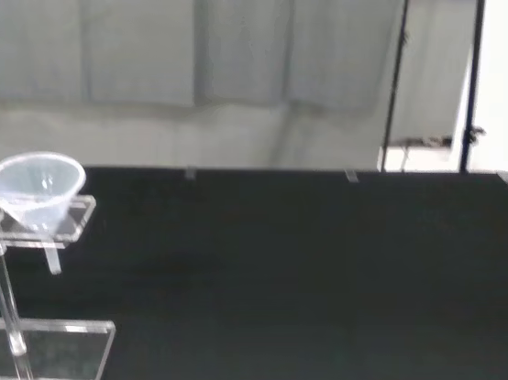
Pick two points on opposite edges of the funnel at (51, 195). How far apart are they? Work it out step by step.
True size ≈ 7.5 cm
Endpoints: (20, 224), (82, 168)
Size in pixels = √((82 - 20)² + (224 - 168)²) = 84 px
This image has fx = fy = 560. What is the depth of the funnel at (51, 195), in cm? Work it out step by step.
Distance from the camera = focal length × true size / size in pixels = 560 × 7.5 / 84 = 50.0 cm
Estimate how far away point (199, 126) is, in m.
1.379
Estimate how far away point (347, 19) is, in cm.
124.7
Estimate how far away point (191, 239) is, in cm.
84.3
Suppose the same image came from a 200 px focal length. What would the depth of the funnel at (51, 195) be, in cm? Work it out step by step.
Distance from the camera = focal length × true size / size in pixels = 200 × 7.5 / 84 = 17.9 cm
